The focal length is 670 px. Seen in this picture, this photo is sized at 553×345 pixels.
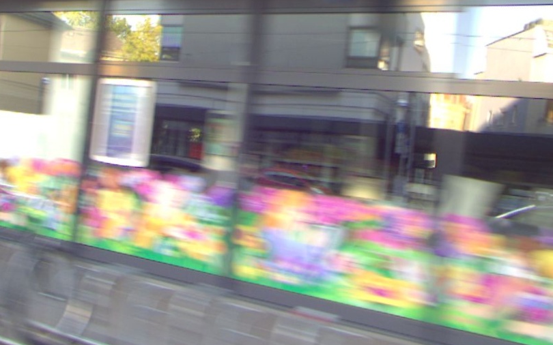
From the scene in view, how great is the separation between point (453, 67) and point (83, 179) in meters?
4.33

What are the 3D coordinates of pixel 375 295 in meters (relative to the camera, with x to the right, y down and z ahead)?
(0.90, 1.08, 6.23)

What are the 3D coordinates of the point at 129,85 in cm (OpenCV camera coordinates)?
(-171, -96, 766)

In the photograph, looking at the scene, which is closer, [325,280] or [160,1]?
[325,280]

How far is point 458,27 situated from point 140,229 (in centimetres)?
388

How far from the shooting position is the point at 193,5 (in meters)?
7.27

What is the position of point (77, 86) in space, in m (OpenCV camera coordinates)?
(-2.45, -1.02, 8.12)

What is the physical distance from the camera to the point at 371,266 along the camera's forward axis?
6242mm

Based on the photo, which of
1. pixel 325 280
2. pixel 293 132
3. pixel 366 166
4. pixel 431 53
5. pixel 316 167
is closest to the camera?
pixel 325 280

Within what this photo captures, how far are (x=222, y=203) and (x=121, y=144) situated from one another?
5.07 ft

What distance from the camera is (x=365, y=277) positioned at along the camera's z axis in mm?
6272

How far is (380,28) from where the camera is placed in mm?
7431

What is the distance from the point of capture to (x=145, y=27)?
8951 millimetres

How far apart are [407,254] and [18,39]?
8.02 m

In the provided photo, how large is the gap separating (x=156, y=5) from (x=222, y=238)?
263 centimetres

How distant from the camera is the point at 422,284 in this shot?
6.04 metres

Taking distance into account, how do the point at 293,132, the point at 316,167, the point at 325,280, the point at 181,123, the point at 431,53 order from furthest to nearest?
the point at 293,132, the point at 181,123, the point at 316,167, the point at 431,53, the point at 325,280

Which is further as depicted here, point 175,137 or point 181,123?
point 181,123

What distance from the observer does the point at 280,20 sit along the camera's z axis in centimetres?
758

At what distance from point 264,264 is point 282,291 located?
0.31 meters

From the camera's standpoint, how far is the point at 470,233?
19.3ft

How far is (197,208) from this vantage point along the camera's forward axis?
710 centimetres

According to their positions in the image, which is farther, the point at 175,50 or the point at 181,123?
the point at 181,123
